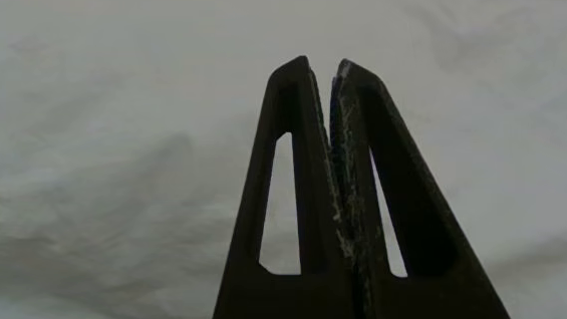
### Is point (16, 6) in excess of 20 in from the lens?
No

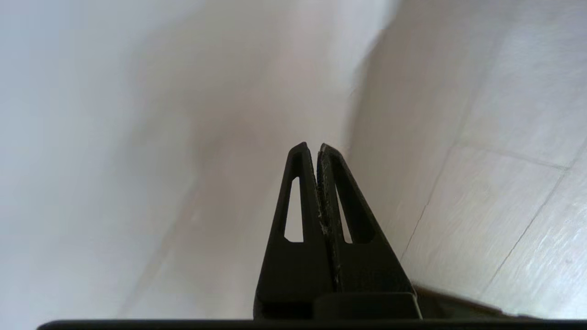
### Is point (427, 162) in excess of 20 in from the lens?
Yes

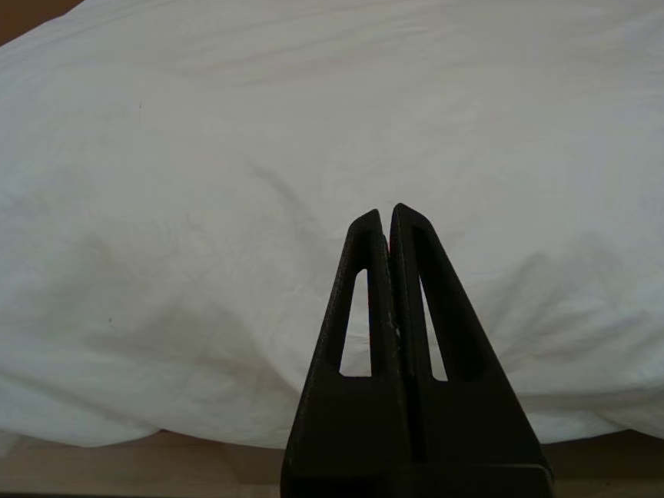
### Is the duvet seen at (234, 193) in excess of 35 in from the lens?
No

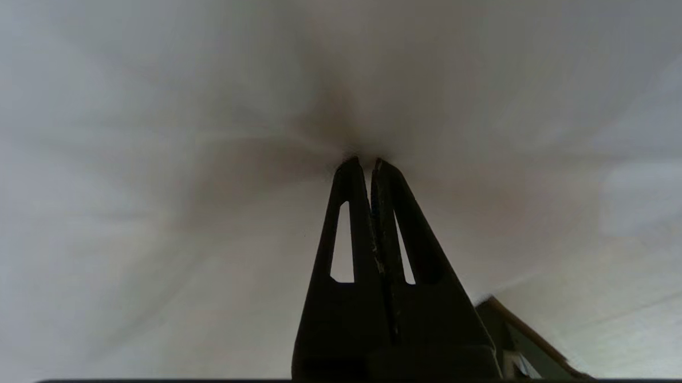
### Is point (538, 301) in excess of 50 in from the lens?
No

